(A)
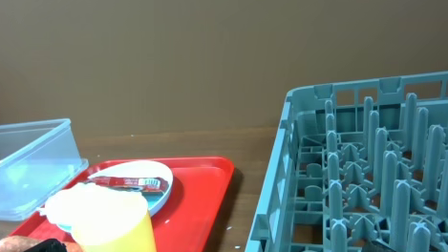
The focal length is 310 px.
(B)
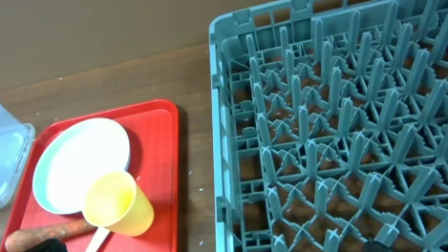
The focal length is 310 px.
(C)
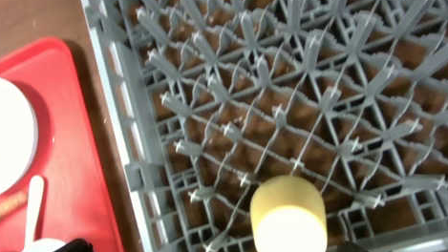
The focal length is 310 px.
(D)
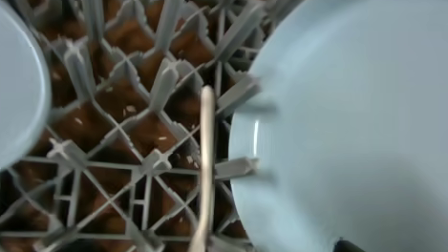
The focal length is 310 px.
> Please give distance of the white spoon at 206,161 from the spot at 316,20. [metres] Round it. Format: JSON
{"value_m": 0.13}
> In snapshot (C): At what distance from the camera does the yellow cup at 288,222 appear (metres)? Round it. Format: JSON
{"value_m": 0.24}
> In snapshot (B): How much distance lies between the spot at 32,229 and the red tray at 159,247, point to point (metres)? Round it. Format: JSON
{"value_m": 0.21}
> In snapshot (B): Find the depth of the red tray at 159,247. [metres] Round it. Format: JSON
{"value_m": 0.42}
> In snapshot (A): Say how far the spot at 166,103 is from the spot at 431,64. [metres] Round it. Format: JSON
{"value_m": 0.50}
